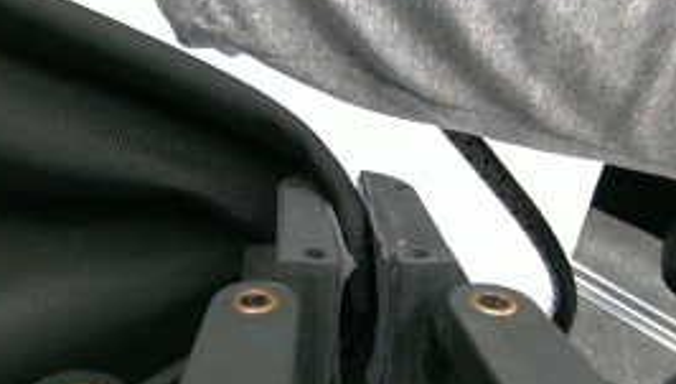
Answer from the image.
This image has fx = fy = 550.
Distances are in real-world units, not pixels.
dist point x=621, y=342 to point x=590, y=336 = 66 millimetres
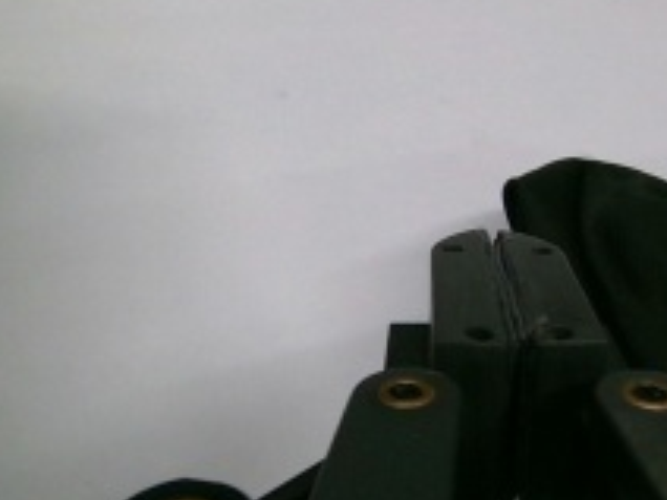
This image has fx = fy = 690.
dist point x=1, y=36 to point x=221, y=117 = 77 millimetres
